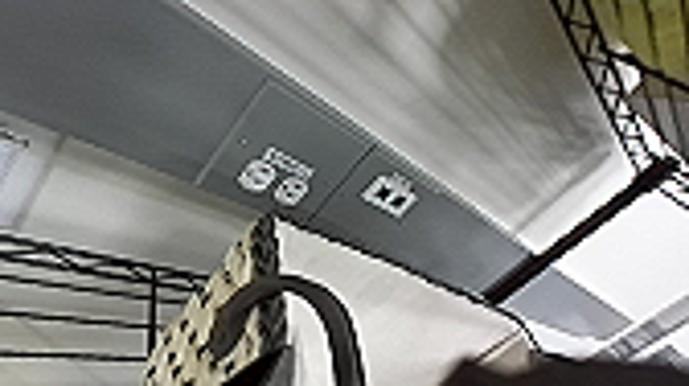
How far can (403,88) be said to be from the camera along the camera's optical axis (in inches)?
15.32

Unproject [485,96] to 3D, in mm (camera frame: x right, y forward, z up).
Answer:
(173, 435, 127)

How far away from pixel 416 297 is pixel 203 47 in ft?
0.918

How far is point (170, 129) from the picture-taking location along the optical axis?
290mm

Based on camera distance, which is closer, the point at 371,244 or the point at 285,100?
the point at 285,100

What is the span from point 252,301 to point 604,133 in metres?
0.598

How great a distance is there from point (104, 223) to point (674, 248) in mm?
1206

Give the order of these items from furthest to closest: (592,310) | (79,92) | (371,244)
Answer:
(592,310) > (371,244) > (79,92)

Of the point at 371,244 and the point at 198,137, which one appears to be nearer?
the point at 198,137

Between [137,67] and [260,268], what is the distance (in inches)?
6.52

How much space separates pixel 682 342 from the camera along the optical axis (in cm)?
180.0

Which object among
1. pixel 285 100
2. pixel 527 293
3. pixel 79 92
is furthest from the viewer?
pixel 527 293

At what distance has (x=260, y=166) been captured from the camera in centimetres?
33.8

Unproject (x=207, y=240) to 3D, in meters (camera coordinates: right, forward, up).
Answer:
(-0.157, 0.434, -0.044)

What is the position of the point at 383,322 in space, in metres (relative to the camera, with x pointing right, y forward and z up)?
(0.042, 0.355, -0.115)

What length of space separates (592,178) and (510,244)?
0.629ft

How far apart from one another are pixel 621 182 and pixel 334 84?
0.597 meters

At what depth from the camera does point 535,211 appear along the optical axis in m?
0.632

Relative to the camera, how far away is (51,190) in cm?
33.3

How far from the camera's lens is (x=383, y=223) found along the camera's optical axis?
0.452 metres

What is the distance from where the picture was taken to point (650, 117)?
42.6 centimetres

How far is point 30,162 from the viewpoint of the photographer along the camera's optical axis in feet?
1.018

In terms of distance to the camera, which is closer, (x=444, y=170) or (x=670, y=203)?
(x=444, y=170)
